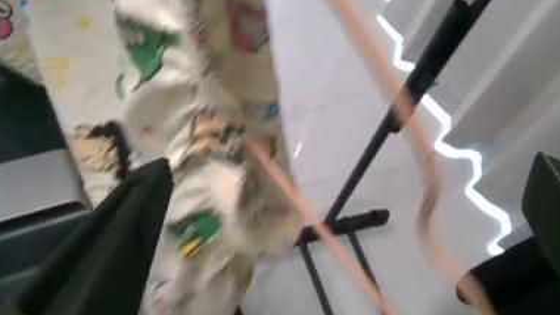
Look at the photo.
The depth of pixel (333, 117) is 1.53 m.
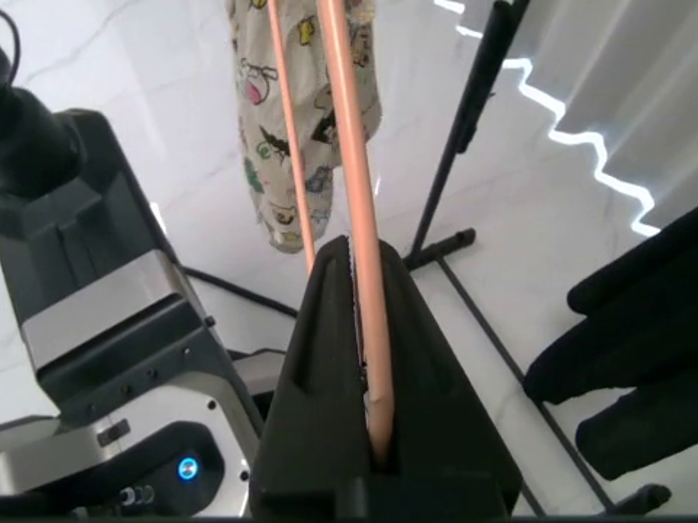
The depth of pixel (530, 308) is 1.28 m.
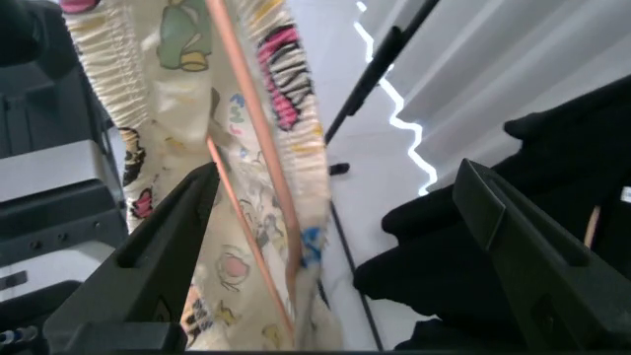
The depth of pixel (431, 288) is 0.55 m.
